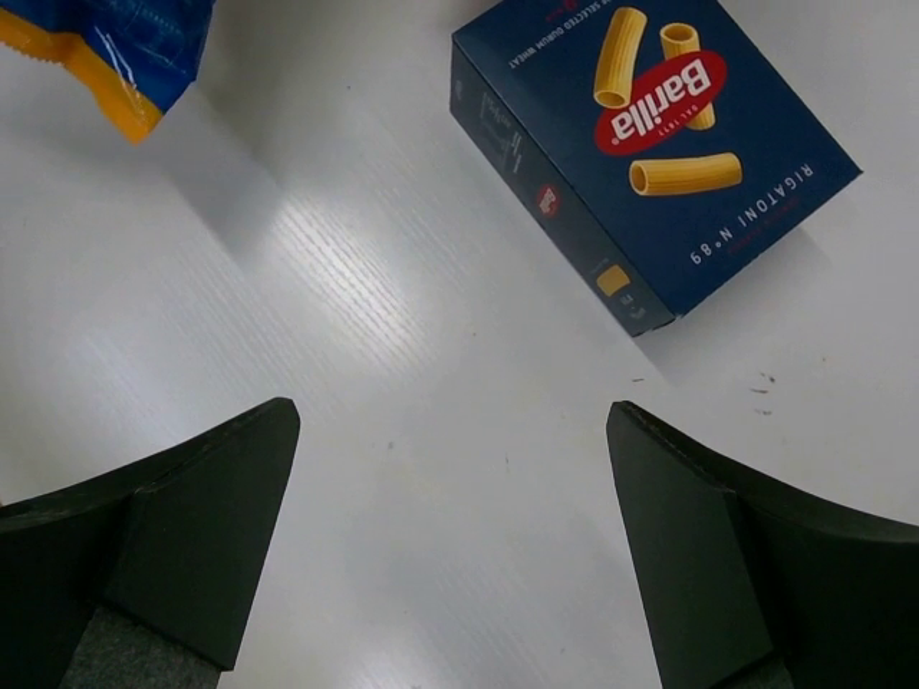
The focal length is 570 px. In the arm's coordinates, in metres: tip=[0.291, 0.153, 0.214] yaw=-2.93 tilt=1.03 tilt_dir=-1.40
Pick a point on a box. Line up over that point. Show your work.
Box: at (658, 150)
Going straight down, the gripper lands at: (442, 422)
Error right in the image ≈ 0.112 m
Error up in the image ≈ 0.142 m
Image right, in the arm's axes = (cos(yaw), sin(yaw)) = (cos(-2.93), sin(-2.93)) = (-0.978, -0.210)
Image up, in the arm's axes = (-sin(yaw), cos(yaw)) = (0.210, -0.978)
Move = error right * image right + error up * image up = 0.112 * (-0.978, -0.210) + 0.142 * (0.210, -0.978) = (-0.080, -0.162) m
Goal = tip + move = (0.291, 0.153) + (-0.080, -0.162) = (0.211, -0.009) m
Distance to move = sqrt((-0.080)^2 + (-0.162)^2) = 0.181 m
Lined up before the move (within 0.02 m)? 0.181 >= 0.02, so no
